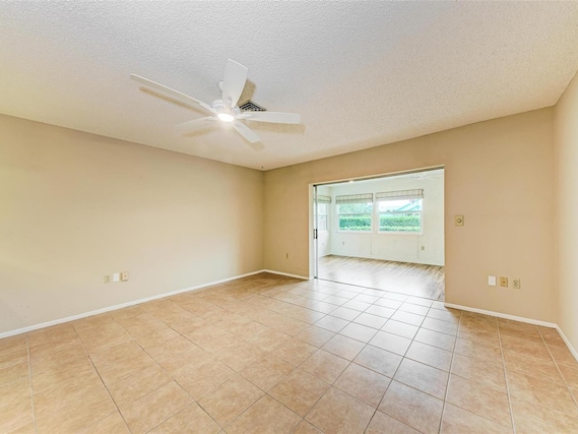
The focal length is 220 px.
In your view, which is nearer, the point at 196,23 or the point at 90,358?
the point at 196,23

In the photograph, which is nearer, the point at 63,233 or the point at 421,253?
the point at 63,233

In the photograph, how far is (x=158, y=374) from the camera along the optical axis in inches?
78.0

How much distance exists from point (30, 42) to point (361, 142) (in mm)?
3487

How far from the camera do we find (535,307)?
2.43m

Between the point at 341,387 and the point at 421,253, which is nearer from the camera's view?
the point at 341,387

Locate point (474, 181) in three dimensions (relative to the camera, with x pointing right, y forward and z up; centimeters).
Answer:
(248, 281, 47)

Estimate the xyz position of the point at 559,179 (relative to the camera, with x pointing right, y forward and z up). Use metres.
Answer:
(2.90, 2.21, 0.40)

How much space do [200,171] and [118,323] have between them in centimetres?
269

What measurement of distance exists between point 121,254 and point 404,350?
13.1 ft

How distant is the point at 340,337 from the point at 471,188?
101 inches

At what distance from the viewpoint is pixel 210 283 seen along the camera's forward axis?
4546 mm

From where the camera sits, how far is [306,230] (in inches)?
187

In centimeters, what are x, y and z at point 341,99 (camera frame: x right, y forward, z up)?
(56, 226, 121)

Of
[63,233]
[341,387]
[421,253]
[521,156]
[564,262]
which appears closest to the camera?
[341,387]

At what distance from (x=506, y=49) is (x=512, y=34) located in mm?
154

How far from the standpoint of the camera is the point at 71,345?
2.52 m

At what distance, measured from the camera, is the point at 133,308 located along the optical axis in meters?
3.48

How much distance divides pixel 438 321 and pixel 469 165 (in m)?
2.07

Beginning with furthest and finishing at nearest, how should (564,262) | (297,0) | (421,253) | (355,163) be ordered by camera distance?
(421,253) → (355,163) → (564,262) → (297,0)

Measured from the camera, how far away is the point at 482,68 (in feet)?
5.74

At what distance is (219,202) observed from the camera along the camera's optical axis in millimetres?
4711

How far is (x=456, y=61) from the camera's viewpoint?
1680mm
